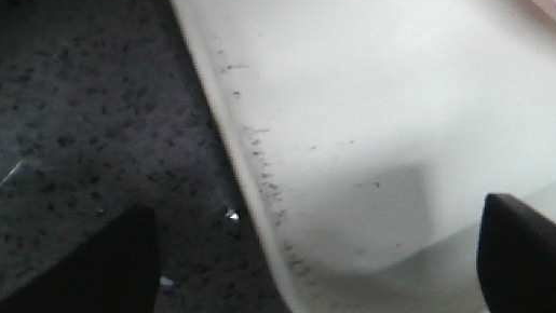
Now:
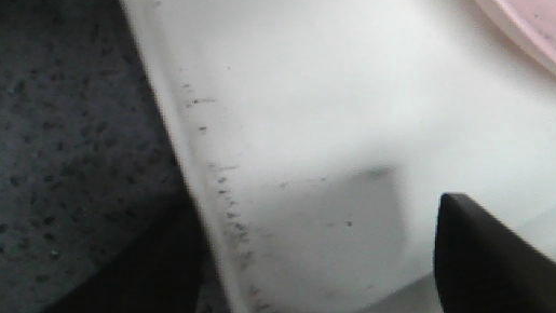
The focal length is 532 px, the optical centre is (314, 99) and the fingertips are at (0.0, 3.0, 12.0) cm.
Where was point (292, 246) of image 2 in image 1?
[323, 206]
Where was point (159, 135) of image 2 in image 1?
[195, 100]
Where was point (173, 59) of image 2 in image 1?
[208, 27]
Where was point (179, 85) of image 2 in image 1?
[214, 52]
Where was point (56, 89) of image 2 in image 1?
[98, 56]
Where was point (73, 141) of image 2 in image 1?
[116, 107]
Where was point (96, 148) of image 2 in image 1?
[137, 112]
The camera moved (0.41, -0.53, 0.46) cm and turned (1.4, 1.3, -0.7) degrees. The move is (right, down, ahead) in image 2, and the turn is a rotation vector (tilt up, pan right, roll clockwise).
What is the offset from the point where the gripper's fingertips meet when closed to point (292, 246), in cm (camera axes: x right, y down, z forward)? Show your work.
In image 1: (323, 206)
Lens distortion: small
With the camera's turn undone = (323, 206) rotated by (-1.4, -1.3, 0.7) degrees = (310, 220)
Disparity in y = 220 - 246 = -26 px
Pixels from centre = 220 - 99 = 121 px
Depth = (focal length * move down - pixels from centre * move ahead) / disparity = (532 * (-0.53) - 121 * 0.46) / (-26) = (-281.96 - 55.66) / (-26) = -337.62 / (-26) = 13.0 cm
Right of the camera = (x - centre x) * depth / focal length = (292 - 314) * 13.0 / 532 = -0.5 cm
Down from the camera = (y - centre y) * depth / focal length = (246 - 99) * 13.0 / 532 = 3.6 cm
From the fingertips = (right, down, depth) - fingertips = (-0.5, 3.6, 13.0) - (0.0, 3.0, 12.0) = (-0.5, 0.6, 1.0) cm
Between the fingers? maybe
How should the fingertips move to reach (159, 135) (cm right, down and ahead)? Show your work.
In image 1: (195, 100)
Lens distortion: small
With the camera's turn undone = (195, 100) rotated by (-1.4, -1.3, 0.7) degrees = (182, 112)
Disparity in x = 182 - 159 = 23 px
Pixels from centre = 182 - 314 = -132 px
Depth = (focal length * move right - pixels from centre * move ahead) / disparity = (532 * 0.41 - (-132) * 0.46) / 23 = (218.12 - (-60.72)) / 23 = 278.84 / 23 = 12.1 cm
Right of the camera = (x - centre x) * depth / focal length = (159 - 314) * 12.1 / 532 = -3.5 cm
Down from the camera = (y - centre y) * depth / focal length = (135 - 99) * 12.1 / 532 = 0.8 cm
From the fingertips = (right, down, depth) - fingertips = (-3.5, 0.8, 12.1) - (0.0, 3.0, 12.0) = (-3.5, -2.2, 0.1) cm
Between the fingers? no
